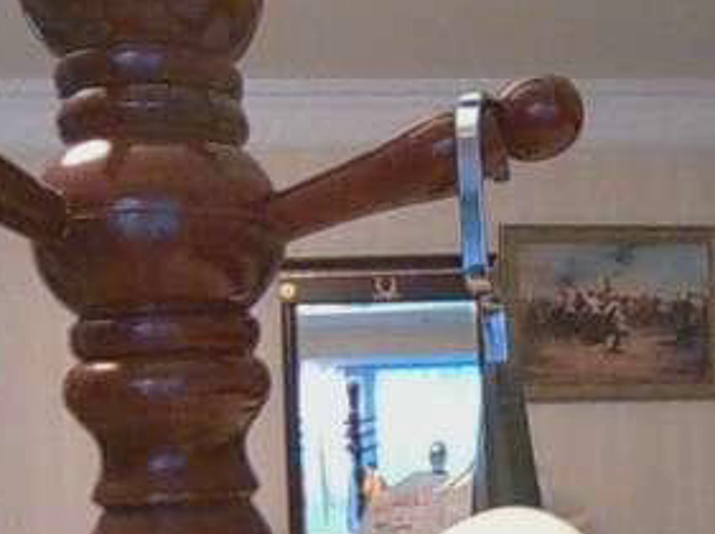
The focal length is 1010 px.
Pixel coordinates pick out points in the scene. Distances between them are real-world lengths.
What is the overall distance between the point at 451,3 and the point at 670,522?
1856 mm

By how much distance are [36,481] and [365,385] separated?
3.663 ft

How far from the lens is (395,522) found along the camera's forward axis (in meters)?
3.031

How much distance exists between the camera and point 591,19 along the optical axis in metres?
3.045

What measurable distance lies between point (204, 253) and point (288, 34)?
287.6 cm

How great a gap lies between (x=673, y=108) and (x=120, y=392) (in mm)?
3506

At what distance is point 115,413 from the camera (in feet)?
1.133

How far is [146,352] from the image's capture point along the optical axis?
34.7cm

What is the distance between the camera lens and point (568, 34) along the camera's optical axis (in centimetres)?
314.9

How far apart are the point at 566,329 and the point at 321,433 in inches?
36.00

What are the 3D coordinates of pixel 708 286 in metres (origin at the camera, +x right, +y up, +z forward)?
(1.244, -0.064, 3.465)

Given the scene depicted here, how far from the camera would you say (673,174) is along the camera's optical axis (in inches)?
139.31

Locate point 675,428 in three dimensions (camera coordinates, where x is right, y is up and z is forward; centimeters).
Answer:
(111.2, -56.3, 338.1)

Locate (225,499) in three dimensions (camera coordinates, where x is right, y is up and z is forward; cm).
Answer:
(-4.7, -8.3, 35.6)

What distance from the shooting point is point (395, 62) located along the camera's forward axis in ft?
11.062

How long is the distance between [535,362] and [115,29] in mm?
3124

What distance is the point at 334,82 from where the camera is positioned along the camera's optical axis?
11.603 ft

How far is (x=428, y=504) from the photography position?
9.932ft
